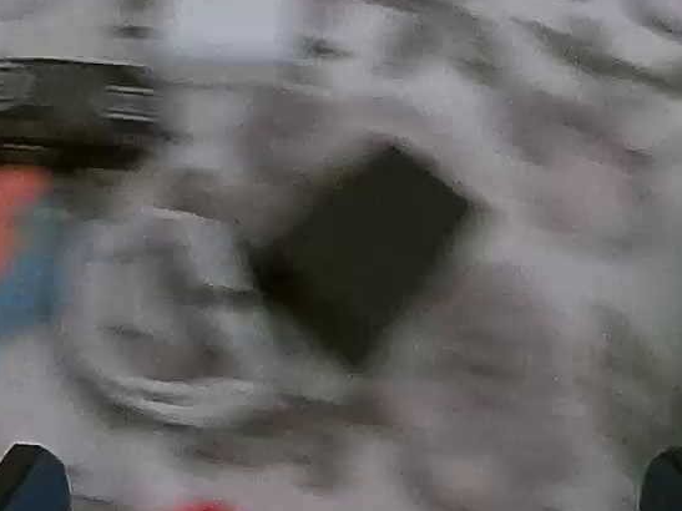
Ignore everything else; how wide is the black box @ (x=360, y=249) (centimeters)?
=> 3.9 cm.
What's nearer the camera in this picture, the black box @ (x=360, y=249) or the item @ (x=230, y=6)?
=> The black box.
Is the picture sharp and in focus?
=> No, the picture is very blurry.
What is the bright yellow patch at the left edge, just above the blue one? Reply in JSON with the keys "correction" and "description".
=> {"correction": "The patch above the blue one is orange-red, not bright yellow.", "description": "A blurry orange-red patch at the left edge, too unclear to identify."}
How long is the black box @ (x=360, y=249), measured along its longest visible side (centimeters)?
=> 5.6 cm.
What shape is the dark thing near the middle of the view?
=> It looks like a rectangle turned at an angle.
